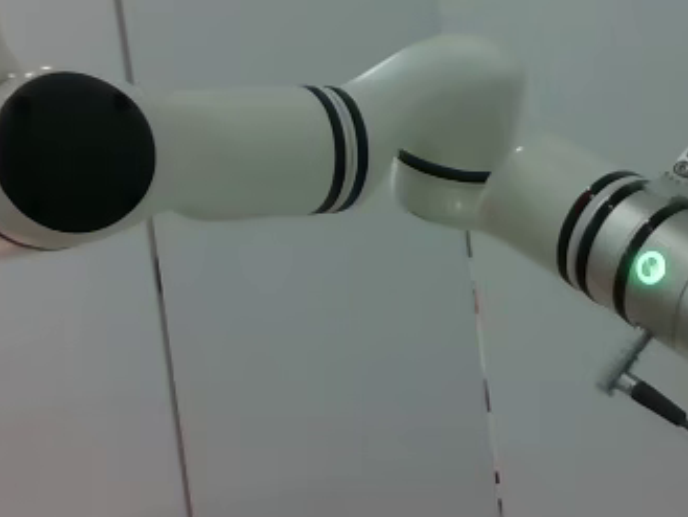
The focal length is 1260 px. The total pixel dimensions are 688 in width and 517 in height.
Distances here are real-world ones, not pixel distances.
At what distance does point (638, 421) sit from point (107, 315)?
2.200 feet

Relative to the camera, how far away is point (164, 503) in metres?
1.630

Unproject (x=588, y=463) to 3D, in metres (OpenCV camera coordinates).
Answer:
(0.299, 0.251, 1.537)

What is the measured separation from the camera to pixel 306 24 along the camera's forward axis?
158.7cm

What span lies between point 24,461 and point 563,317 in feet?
2.284

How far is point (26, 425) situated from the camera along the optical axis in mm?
1637

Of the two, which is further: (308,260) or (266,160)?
(308,260)

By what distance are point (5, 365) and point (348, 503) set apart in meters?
0.460

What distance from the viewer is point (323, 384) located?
5.276ft

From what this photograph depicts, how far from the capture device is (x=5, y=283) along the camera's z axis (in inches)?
64.10

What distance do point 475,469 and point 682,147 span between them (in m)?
0.472

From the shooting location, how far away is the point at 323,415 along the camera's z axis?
161.1 cm

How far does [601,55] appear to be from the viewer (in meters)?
1.487

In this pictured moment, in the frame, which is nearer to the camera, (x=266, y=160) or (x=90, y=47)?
(x=266, y=160)

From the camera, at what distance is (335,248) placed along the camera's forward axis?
62.76 inches

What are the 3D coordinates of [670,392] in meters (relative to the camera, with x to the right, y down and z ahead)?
(0.393, 0.162, 1.508)

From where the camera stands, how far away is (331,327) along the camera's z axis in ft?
5.253

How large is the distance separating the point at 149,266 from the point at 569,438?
0.565m

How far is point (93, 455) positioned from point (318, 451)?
281 millimetres

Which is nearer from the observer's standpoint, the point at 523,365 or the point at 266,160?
the point at 266,160

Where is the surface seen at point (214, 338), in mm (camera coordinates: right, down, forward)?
(-163, 100, 1630)
